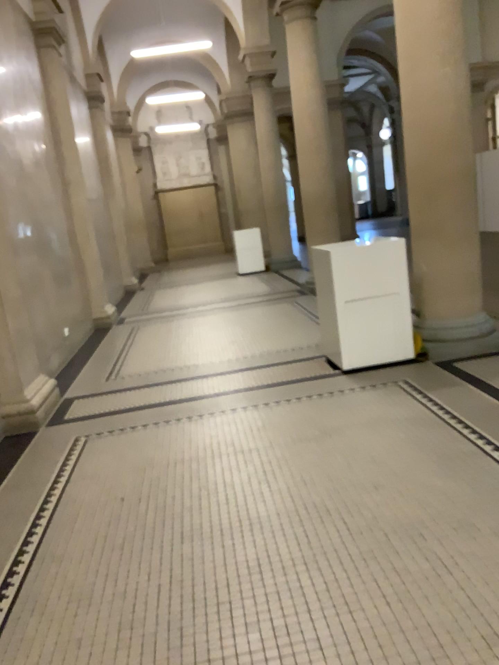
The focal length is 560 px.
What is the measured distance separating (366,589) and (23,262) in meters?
3.79

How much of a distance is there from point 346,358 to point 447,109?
2.04 meters

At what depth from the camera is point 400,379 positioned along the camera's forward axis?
13.7 feet

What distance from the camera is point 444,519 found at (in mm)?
2334

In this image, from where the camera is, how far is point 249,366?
4.93 m

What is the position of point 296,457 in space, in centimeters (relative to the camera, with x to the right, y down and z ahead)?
(25, 70, 311)

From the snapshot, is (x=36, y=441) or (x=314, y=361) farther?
(x=314, y=361)

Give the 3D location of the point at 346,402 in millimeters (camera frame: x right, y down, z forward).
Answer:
(655, 496, 3861)

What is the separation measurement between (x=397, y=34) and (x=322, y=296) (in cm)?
208

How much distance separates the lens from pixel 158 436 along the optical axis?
3.71 m

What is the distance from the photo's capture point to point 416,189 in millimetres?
4414

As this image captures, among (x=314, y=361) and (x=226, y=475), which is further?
(x=314, y=361)

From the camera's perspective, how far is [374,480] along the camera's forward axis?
8.97 feet

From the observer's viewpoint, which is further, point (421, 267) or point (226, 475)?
point (421, 267)

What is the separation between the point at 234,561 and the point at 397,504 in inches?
30.5

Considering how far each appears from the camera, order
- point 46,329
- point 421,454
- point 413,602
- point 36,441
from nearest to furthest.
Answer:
point 413,602 → point 421,454 → point 36,441 → point 46,329

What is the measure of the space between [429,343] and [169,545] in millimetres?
3006

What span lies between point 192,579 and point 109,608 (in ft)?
1.06

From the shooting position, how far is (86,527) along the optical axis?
2.71m

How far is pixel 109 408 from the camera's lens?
4.41m

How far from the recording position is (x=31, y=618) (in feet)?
6.96

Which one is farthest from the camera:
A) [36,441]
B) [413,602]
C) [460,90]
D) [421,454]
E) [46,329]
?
[46,329]

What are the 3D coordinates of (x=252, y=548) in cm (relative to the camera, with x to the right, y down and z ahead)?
(1, 91, 234)
